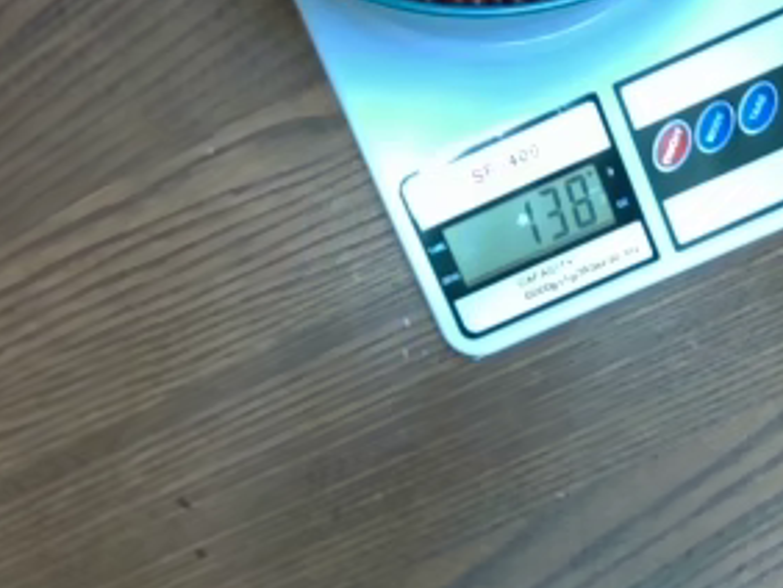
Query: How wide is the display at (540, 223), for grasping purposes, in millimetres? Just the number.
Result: 21
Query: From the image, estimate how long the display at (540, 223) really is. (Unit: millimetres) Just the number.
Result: 51
